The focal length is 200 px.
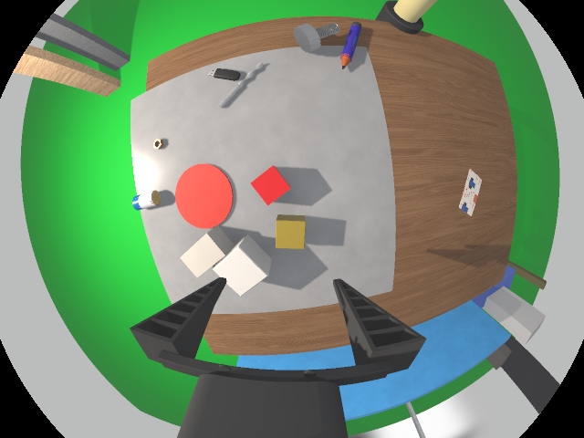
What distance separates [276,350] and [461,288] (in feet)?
1.514

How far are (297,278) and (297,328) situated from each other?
0.117 meters

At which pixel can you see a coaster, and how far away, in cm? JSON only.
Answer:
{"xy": [203, 195], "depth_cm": 27.9}

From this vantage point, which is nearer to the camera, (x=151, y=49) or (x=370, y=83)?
(x=370, y=83)

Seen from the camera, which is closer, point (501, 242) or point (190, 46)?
point (190, 46)

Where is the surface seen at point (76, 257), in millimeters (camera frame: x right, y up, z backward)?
(-2198, -395, -1091)

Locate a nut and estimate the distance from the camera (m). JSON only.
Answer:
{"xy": [156, 143], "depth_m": 0.258}

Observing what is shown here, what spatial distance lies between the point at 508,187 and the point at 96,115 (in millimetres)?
2282

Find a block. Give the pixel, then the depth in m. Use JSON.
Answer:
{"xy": [270, 185], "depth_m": 0.244}

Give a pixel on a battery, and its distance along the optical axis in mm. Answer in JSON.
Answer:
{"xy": [146, 200], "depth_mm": 257}

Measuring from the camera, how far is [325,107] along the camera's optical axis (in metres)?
0.255

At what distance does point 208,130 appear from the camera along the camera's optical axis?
26.1 centimetres

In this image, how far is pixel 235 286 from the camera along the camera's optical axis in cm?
25.5

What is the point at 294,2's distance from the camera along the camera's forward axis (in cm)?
70.1

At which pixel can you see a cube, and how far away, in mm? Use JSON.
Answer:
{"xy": [290, 232], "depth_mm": 256}

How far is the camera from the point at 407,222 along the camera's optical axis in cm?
29.4

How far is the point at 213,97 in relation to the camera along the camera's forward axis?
0.249 metres

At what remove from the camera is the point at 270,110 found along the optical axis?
0.841ft

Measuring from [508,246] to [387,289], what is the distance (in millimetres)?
452

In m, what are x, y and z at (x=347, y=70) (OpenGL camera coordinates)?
(0.087, 0.234, -0.240)

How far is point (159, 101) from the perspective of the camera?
0.804ft

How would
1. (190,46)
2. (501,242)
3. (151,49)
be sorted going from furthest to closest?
(151,49), (501,242), (190,46)
